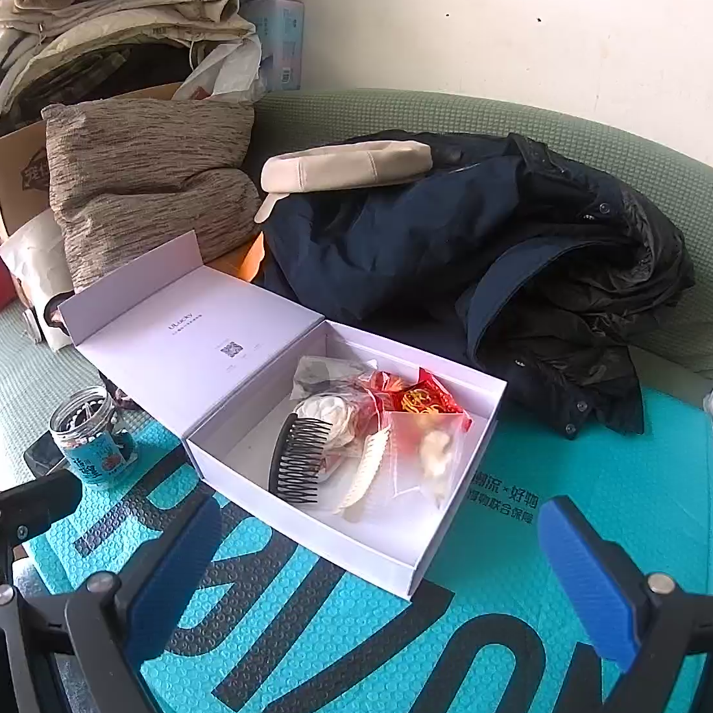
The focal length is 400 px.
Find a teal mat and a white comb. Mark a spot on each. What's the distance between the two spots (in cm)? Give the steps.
Teal mat: pixel (597, 473), depth ~ 37.3 cm
White comb: pixel (366, 473), depth ~ 35.1 cm
Gap across the image ~ 24.5 cm
Depth gap = 37.3 - 35.1 = 2.2 cm
Distance = sqrt(gap across the image**2 + depth gap**2) = sqrt(24.5**2 + 2.2**2) = 24.6 cm
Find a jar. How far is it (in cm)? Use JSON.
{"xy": [91, 431], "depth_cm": 30.1}
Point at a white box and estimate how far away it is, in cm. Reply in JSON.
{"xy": [339, 537], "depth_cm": 26.6}
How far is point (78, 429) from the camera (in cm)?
29.4
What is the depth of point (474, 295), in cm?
39.1
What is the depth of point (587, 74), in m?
0.482
